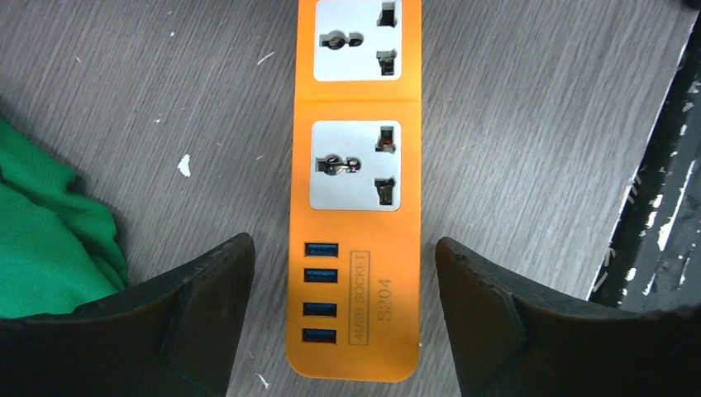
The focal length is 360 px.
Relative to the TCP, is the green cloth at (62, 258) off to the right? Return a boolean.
false

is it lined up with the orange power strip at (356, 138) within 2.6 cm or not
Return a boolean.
false

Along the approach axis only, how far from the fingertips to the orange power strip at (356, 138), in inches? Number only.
0.8

